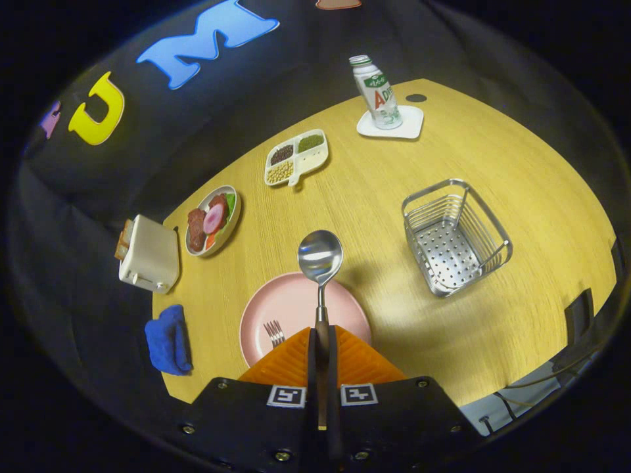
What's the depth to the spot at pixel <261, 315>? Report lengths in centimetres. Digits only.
29.3
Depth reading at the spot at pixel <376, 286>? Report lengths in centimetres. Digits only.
25.3
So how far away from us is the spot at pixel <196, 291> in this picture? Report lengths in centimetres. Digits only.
41.7
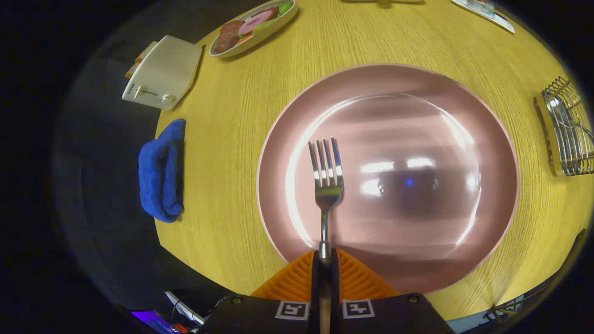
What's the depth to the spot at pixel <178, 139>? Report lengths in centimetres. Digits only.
28.7
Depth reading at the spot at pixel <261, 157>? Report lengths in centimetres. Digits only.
15.2
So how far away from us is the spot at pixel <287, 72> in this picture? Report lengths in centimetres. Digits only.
19.9
